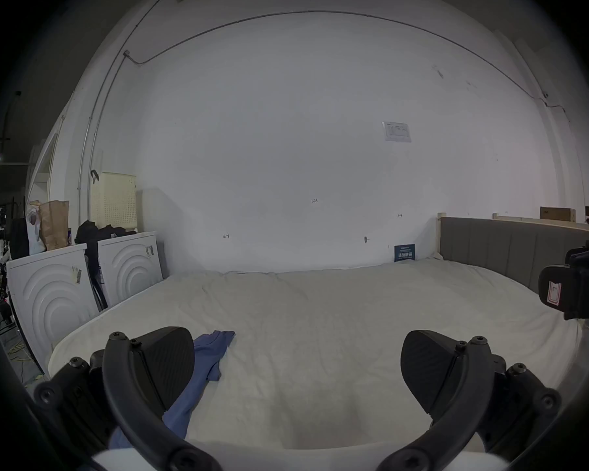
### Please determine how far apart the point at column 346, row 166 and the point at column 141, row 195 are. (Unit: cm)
176.1 cm

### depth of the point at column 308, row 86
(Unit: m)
1.115 m

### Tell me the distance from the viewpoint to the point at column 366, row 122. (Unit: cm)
112.3 cm

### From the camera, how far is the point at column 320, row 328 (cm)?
53.4 cm

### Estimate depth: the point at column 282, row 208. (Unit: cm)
123.5 cm

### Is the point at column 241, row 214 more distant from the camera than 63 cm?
yes

